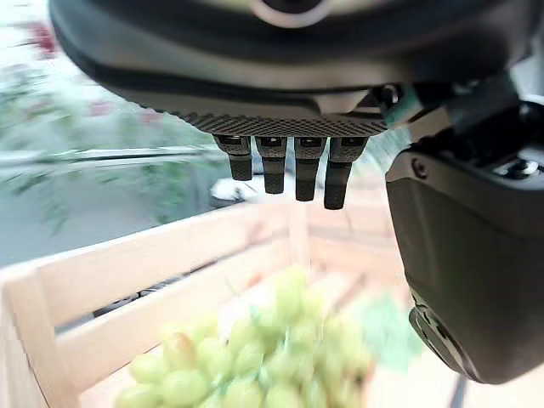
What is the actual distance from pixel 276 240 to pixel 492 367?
34.8 centimetres

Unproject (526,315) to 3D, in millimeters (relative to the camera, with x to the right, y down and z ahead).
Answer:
(57, 24, 61)

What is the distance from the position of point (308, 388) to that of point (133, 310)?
0.630 feet

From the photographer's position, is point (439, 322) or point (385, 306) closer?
point (439, 322)

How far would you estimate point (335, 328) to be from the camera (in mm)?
223

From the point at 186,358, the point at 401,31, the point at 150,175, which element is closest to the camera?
the point at 401,31

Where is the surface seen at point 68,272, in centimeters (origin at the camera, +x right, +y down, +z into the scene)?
(-19.2, 5.3, 22.6)

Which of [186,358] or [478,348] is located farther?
[186,358]

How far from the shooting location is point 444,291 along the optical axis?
0.070m

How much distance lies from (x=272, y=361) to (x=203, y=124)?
181 millimetres

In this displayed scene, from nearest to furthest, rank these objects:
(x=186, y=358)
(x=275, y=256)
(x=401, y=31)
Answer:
(x=401, y=31)
(x=186, y=358)
(x=275, y=256)

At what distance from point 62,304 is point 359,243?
1.135ft

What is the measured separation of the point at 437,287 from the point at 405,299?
262 mm

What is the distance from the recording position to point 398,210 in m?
0.074

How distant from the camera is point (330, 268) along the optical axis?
1.376 ft

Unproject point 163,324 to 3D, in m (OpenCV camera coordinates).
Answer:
(-0.136, 0.124, 0.287)

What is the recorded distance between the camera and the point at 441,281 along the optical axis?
0.229 feet

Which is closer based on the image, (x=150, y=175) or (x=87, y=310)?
(x=87, y=310)

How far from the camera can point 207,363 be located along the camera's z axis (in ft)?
0.635

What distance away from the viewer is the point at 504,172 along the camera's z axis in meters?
0.053

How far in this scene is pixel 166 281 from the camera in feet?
0.960

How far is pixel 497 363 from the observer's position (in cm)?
7.1
